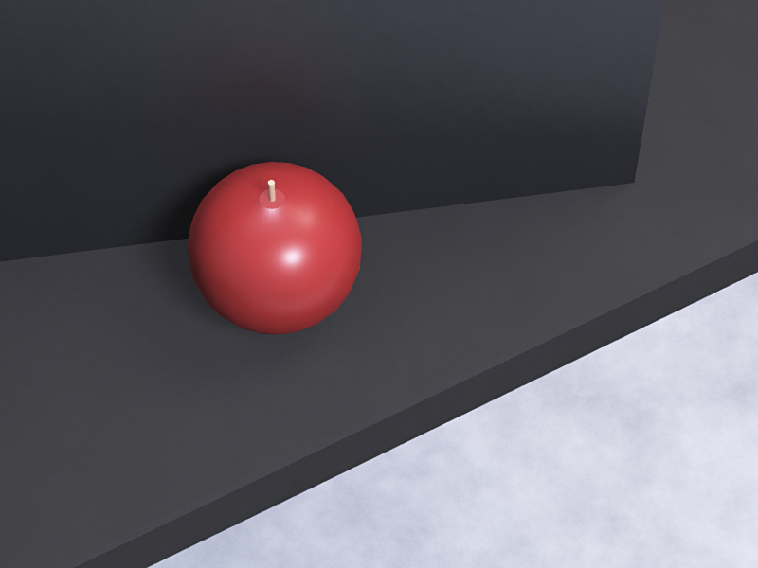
**Question:** How far into the scene is point (547, 121), counting from the camera in centimetres? Leave out the unit.
**Answer:** 87.0

**Question:** How far into the scene is point (55, 103), counting from the camera in centimetres? Leave out the unit.
**Answer:** 81.3

**Question:** How far into the scene is point (740, 557), counting from the camera in centimetres? Leave out the unit.
**Answer:** 160.7

**Question:** How far into the scene is point (267, 146), counting from the camera in centimetres? Leave out the unit.
**Answer:** 85.4

